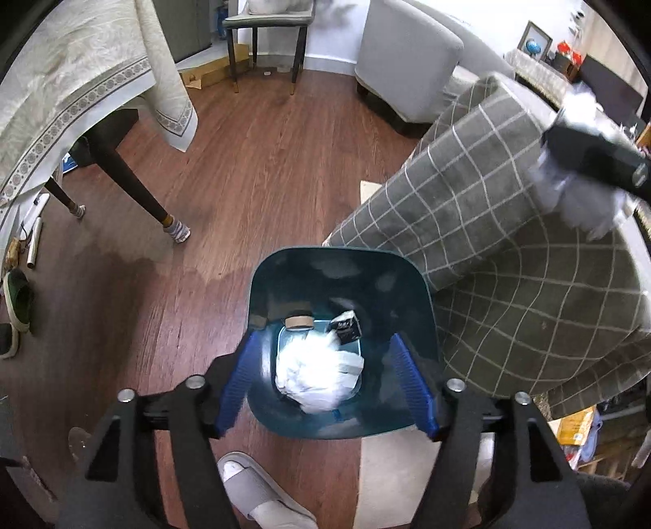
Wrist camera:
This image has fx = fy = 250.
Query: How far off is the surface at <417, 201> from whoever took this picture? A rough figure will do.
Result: ~28 cm
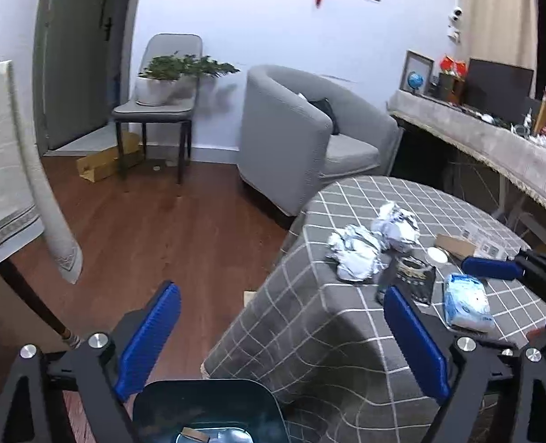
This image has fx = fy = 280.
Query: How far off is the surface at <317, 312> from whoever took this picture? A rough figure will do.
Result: ~25 cm
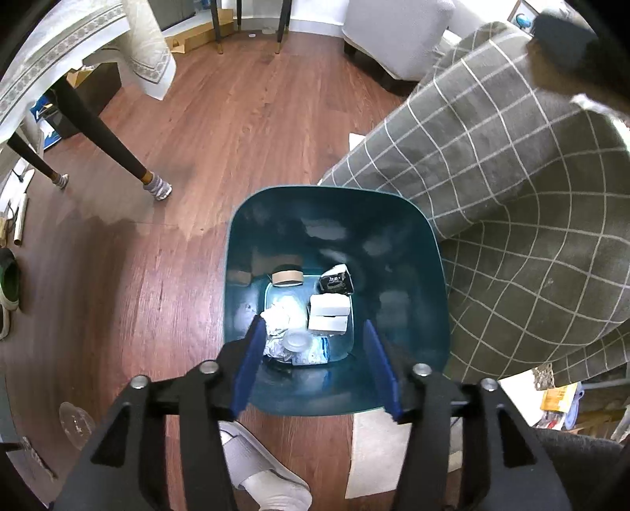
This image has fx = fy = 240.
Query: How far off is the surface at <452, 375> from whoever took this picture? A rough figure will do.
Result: ~22 cm
